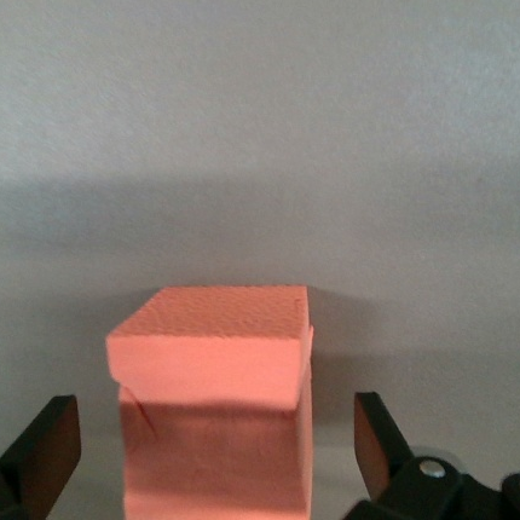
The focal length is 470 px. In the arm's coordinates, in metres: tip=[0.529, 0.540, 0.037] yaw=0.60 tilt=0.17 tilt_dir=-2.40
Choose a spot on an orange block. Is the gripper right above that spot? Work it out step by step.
Orange block: at (212, 417)
Going straight down, the gripper lands at: (217, 402)
Error right in the image ~ 0.006 m
Error up in the image ~ 0.010 m, ignoring height (the point only appears below the landing spot because of the viewpoint)
Image right, in the arm's axes = (cos(yaw), sin(yaw)) = (cos(0.60), sin(0.60)) = (0.825, 0.565)
Image up, in the arm's axes = (-sin(yaw), cos(yaw)) = (-0.565, 0.825)
Move = error right * image right + error up * image up = 0.006 * (0.825, 0.565) + 0.010 * (-0.565, 0.825) = (-0.001, 0.012) m
Target = tip + move = (0.529, 0.540) + (-0.001, 0.012) = (0.528, 0.552) m
Distance to move = sqrt((-0.001)**2 + 0.012**2) = 0.012 m
Lined up (within 0.02 m)? 0.012 < 0.02, so yes
